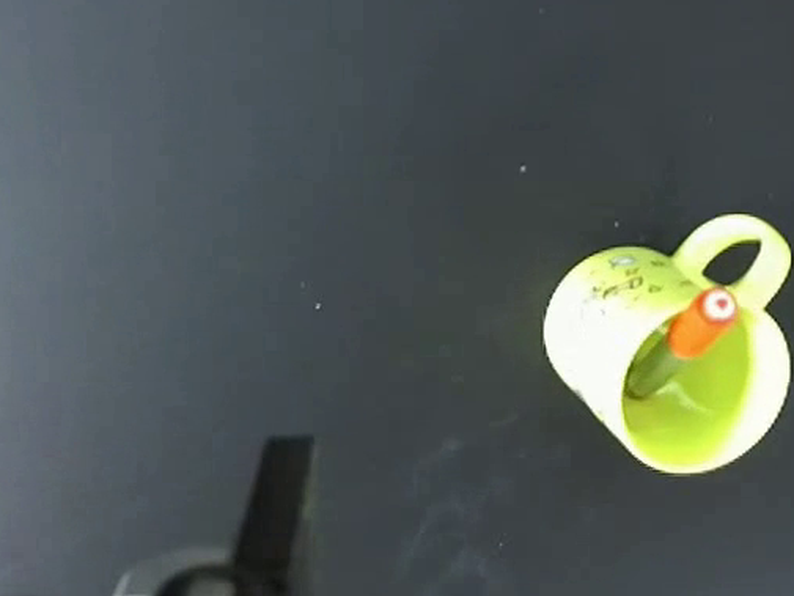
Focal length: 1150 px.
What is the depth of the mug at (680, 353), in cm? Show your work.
True span ~ 10.5 cm
Edge pixels: (567, 386), (778, 325)
Span in pixels = sqrt((778 - 567)**2 + (386 - 325)**2) = 220 px
Depth = focal length * true span / span in pixels = 1150 * 10.5 / 220 = 54.9 cm
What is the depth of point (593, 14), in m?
0.550
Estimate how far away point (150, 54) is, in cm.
51.0
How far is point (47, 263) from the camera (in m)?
0.530
